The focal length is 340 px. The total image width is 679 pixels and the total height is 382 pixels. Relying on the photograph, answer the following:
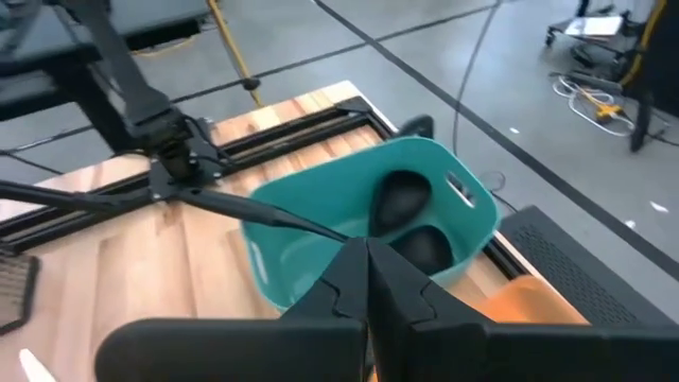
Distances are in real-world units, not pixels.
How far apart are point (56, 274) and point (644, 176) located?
85.73 inches

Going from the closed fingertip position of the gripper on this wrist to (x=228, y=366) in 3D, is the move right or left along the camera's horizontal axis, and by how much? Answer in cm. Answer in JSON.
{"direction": "left", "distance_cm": 2.1}

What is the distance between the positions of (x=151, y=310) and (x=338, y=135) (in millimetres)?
435

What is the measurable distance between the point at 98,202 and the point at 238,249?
26.6cm

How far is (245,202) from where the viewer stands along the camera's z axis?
1.301 ft

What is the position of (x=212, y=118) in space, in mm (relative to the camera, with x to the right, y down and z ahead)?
(-863, -524, 2395)

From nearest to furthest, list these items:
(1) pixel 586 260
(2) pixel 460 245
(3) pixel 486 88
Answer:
(2) pixel 460 245 < (1) pixel 586 260 < (3) pixel 486 88

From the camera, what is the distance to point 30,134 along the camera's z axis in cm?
244.7

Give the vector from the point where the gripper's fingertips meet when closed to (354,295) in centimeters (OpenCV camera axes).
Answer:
(-0.7, 0.2, -4.1)

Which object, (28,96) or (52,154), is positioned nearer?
(28,96)

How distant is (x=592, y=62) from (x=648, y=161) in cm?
90.2

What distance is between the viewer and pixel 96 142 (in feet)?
7.563

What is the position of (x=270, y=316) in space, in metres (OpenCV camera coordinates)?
(-0.086, 0.160, 0.443)

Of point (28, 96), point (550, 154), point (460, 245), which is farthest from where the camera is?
point (550, 154)

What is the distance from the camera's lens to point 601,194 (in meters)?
1.557

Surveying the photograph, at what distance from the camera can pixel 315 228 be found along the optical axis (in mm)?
413

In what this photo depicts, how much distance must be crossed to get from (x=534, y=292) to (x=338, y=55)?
277.0 centimetres

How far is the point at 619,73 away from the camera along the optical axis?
2.038 metres

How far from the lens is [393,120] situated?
2.146 m

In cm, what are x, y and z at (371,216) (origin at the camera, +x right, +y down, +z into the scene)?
(5.0, 3.3, 47.8)

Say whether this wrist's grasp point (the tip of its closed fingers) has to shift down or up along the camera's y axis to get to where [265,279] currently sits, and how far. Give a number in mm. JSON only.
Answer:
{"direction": "down", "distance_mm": 79}

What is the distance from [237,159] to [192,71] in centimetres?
272.5

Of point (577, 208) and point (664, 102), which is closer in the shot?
point (577, 208)

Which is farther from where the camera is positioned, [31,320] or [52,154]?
[52,154]

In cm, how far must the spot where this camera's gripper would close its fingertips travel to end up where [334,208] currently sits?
38.5

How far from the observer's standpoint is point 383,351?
0.259 feet

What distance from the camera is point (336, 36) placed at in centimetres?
310.6
